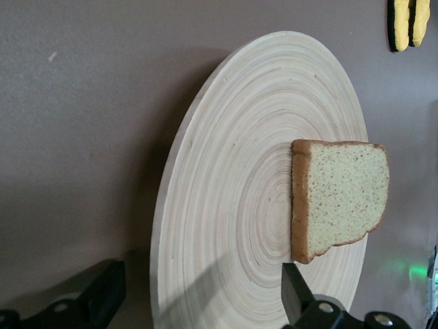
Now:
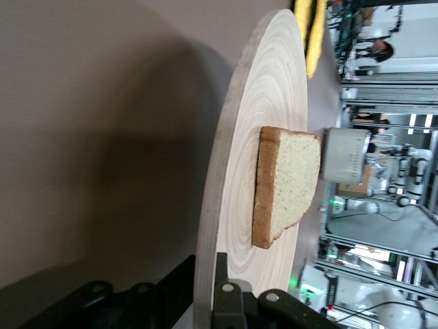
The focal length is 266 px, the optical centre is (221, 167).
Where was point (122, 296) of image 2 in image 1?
on the gripper
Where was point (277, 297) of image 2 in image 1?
on the gripper
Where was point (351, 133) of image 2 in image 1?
out of view
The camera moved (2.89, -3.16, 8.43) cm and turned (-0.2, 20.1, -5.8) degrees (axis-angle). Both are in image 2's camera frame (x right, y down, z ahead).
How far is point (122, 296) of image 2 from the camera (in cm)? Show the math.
In image 1: it moves with the camera, so can't triangulate
Estimated depth ≈ 10.9 cm
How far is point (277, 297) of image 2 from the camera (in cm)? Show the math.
In image 1: it moves with the camera, so can't triangulate
Estimated depth ≈ 10.8 cm
